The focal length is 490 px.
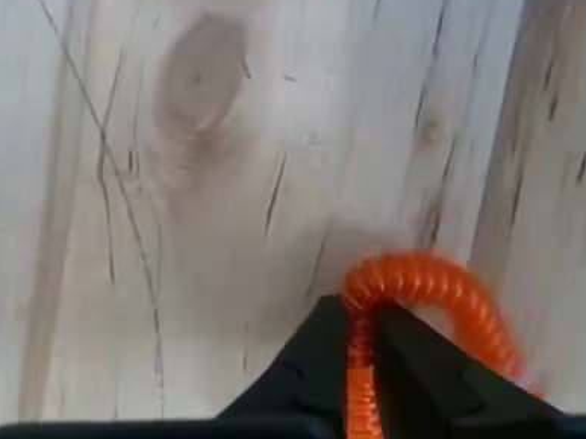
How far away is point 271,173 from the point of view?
101 millimetres

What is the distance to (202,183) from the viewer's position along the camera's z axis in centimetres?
10.0

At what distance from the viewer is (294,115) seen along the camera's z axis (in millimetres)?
100

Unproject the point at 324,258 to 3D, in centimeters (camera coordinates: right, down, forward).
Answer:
(0.7, 0.8, 10.2)

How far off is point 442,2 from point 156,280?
81 mm

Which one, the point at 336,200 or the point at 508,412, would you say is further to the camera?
the point at 336,200

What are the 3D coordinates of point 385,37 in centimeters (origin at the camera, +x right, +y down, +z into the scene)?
(1.9, -3.7, 9.9)

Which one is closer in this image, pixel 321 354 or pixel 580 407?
pixel 321 354

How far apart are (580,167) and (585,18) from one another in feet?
0.101

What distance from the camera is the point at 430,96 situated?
0.100 meters

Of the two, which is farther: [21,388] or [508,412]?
[21,388]

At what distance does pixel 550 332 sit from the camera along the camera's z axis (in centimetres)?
10.4

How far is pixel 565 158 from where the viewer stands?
10.1 cm

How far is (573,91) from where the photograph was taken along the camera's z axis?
0.100 m

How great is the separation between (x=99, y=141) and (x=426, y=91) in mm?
67

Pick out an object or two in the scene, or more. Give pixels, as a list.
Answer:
- orange coil band [432,298]

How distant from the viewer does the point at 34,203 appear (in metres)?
0.100

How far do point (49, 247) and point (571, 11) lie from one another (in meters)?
0.117
